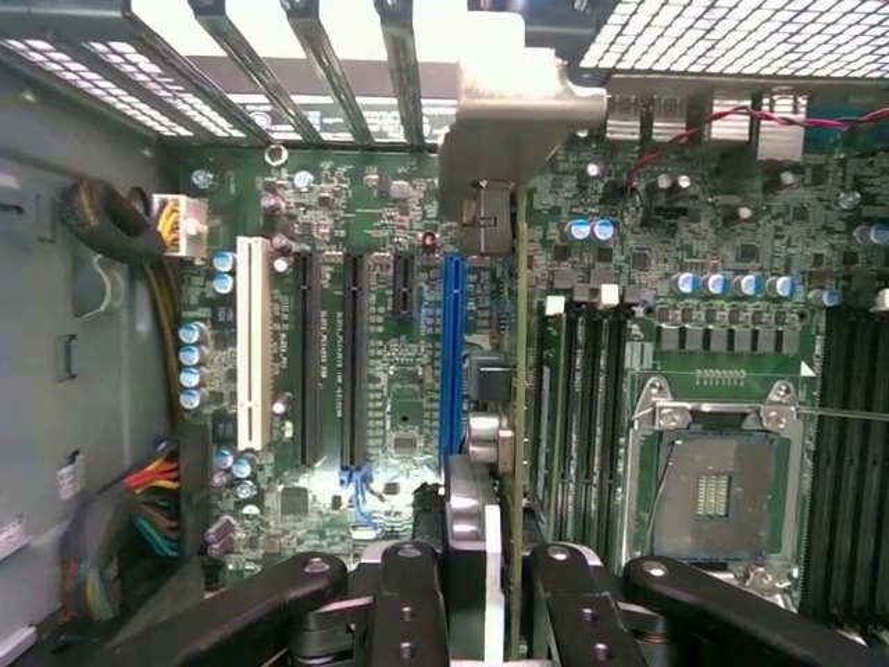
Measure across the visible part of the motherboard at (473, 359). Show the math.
Real size ≈ 27.0 cm
Opposite edges: (181, 355), (820, 364)
Apparent size = √((820 − 181)² + (364 − 355)²) = 639 px
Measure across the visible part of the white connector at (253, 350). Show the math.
Real size ≈ 8.4 cm
Opposite edges: (252, 238), (255, 447)
Apparent size = √((255 − 252)² + (447 − 238)²) = 209 px
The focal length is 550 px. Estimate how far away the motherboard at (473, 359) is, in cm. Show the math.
Distance from the camera = focal length × real size / apparent size = 550 × 27.0 / 639 = 23.2 cm
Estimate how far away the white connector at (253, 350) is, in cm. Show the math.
Distance from the camera = focal length × real size / apparent size = 550 × 8.4 / 209 = 22.1 cm
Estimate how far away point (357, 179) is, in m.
0.226
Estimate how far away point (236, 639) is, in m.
0.080
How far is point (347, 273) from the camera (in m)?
0.220
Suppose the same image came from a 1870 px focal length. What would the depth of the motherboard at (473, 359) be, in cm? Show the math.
Distance from the camera = focal length × real size / apparent size = 1870 × 27.0 / 639 = 79.0 cm
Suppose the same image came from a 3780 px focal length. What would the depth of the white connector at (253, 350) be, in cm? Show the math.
Distance from the camera = focal length × real size / apparent size = 3780 × 8.4 / 209 = 151.9 cm
